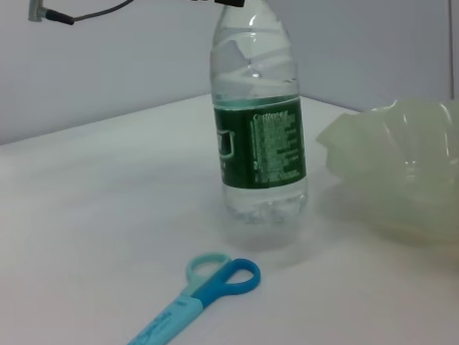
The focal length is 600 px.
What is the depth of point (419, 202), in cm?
38.0
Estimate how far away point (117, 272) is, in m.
0.44
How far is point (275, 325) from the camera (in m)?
0.36
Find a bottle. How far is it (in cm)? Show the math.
Location: (253, 64)
Edge pixels: (212, 100), (299, 91)
Apparent size = √((299 - 212)² + (100 - 91)²) = 87 px
True size ≈ 6.1 cm
Distance = focal length × true size / apparent size = 600 × 6.1 / 87 = 42.1 cm
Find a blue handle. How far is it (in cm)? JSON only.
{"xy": [217, 287], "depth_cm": 39.2}
